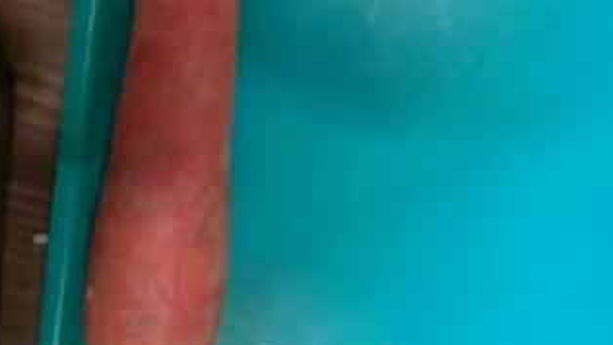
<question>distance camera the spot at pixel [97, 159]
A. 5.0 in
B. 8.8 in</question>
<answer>A.</answer>
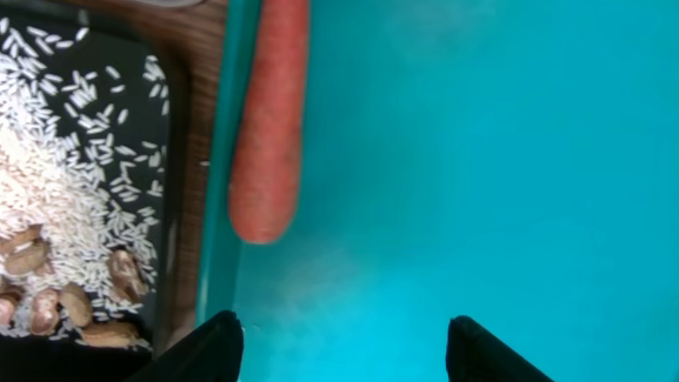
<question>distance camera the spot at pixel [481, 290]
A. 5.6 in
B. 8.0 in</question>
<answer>B.</answer>
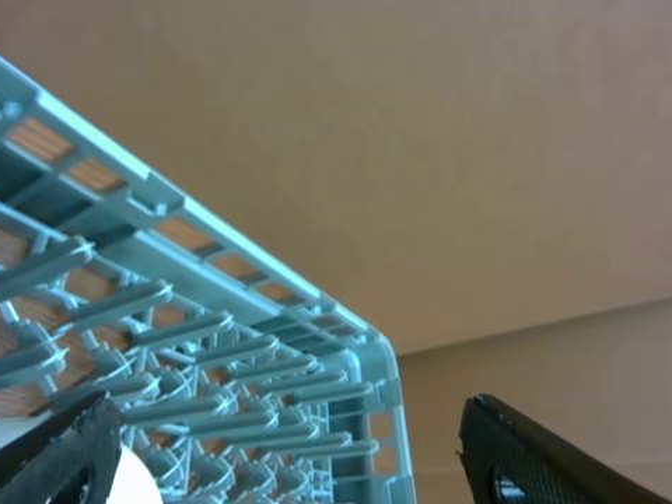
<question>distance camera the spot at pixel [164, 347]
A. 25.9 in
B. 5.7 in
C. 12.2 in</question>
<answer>C.</answer>
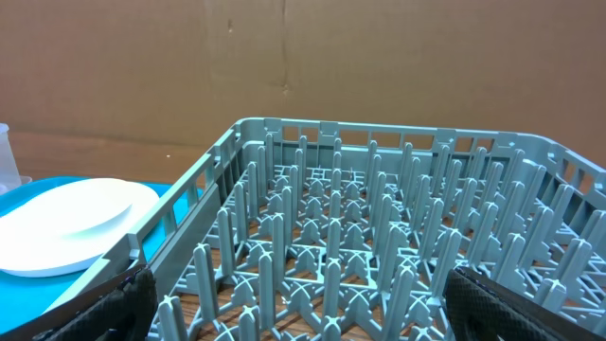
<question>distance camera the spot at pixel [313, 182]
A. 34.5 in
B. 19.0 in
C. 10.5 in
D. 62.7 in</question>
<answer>B.</answer>
